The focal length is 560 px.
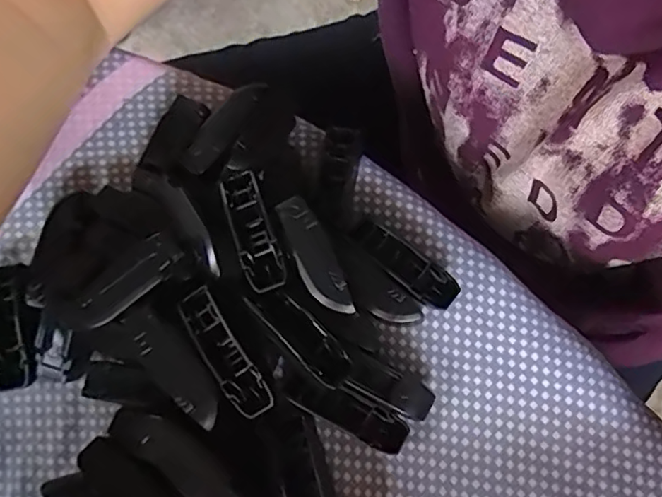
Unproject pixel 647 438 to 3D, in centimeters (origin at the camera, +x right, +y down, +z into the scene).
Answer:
(13.7, 8.2, 22.1)

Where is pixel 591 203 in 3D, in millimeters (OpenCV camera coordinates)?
(121, -21, 250)

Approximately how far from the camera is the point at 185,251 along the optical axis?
0.25m

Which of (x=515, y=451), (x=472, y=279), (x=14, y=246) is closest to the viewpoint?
(x=515, y=451)

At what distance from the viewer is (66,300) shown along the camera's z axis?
0.808ft

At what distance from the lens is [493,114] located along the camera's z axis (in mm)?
286

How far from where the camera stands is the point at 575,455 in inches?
8.75

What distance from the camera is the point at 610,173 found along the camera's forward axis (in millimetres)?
235

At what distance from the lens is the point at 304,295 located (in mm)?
235

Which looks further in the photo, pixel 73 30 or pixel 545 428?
pixel 73 30

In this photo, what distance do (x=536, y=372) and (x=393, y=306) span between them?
7.0cm

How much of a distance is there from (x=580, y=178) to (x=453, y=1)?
0.10m

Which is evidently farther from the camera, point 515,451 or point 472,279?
point 472,279

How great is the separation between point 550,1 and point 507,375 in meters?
0.16

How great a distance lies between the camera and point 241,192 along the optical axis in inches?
9.80

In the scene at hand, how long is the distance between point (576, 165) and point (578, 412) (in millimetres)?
113

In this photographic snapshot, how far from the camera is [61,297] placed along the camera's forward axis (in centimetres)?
24.9

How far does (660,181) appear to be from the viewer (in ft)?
0.68

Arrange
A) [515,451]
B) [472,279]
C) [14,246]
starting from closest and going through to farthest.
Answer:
1. [515,451]
2. [472,279]
3. [14,246]

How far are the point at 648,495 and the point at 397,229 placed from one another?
160 millimetres

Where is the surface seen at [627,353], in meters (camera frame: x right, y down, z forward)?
(0.257, 0.090, 0.455)

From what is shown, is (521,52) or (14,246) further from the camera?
(14,246)

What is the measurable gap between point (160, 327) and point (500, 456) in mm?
151
